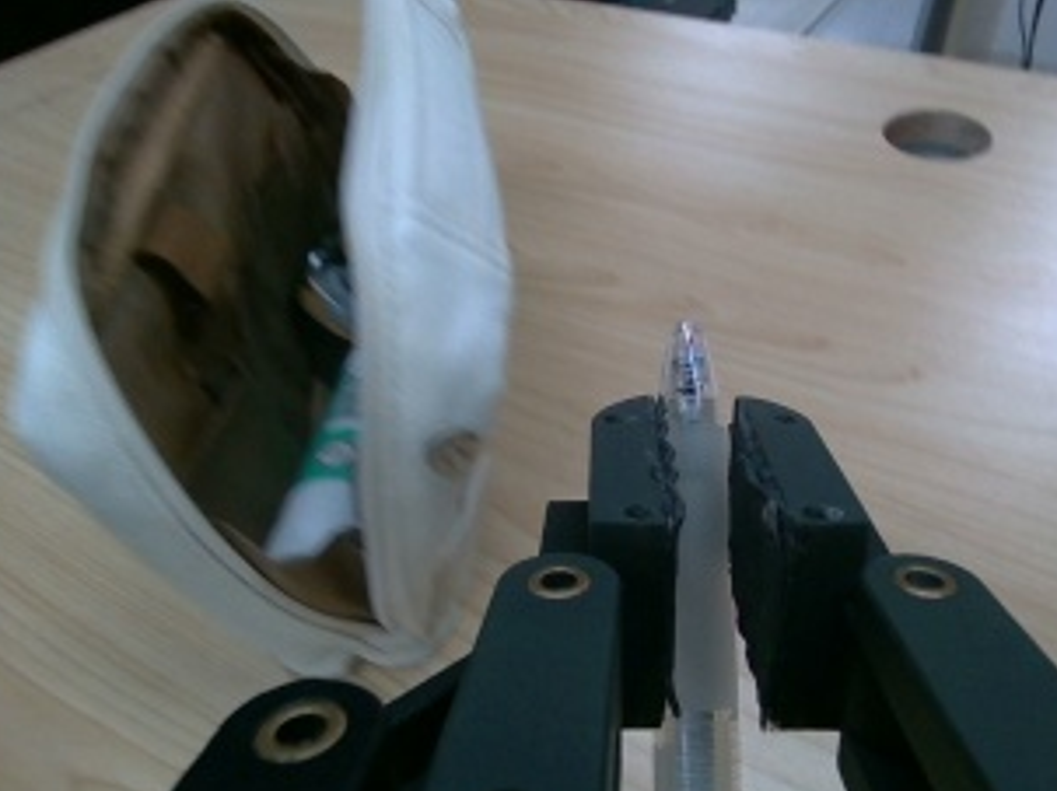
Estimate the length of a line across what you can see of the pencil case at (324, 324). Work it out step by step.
True size ~ 8.7 cm
Edge pixels: (45, 273), (502, 358)
Apparent size = sqrt((502 - 45)**2 + (358 - 273)**2) = 465 px
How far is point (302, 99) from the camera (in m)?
0.275
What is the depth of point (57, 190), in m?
0.372
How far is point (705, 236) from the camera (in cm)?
31.5
